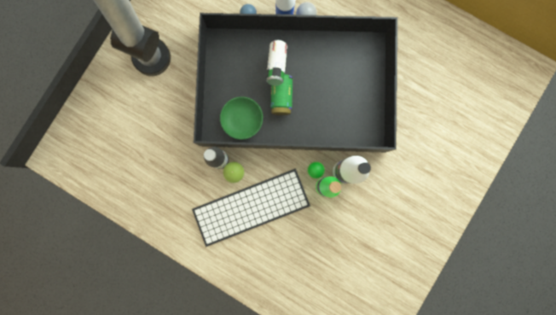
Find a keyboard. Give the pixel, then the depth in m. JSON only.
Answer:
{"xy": [251, 207], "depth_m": 1.361}

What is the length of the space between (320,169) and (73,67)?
33.05 inches

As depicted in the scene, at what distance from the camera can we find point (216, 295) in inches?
79.06

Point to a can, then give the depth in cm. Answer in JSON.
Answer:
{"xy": [276, 62], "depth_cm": 129.2}

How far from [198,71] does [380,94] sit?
0.589 meters

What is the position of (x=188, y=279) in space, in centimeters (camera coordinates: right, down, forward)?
(-42.5, 57.5, 201.1)

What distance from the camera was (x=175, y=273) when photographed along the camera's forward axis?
201.1 cm

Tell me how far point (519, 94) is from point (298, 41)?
2.403ft

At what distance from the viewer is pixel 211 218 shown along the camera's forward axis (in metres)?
1.353

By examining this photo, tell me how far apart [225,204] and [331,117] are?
1.447ft

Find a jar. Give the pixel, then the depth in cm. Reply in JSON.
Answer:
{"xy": [282, 97], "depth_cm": 132.9}

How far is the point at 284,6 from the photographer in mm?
1273

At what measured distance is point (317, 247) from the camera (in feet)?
4.494

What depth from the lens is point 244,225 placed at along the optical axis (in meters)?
1.354

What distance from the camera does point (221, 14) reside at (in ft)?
4.243

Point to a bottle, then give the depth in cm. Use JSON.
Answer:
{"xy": [216, 158], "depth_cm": 119.0}

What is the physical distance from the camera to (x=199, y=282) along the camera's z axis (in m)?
2.011

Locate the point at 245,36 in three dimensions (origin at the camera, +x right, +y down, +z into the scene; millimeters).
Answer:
(-109, -401, 1408)
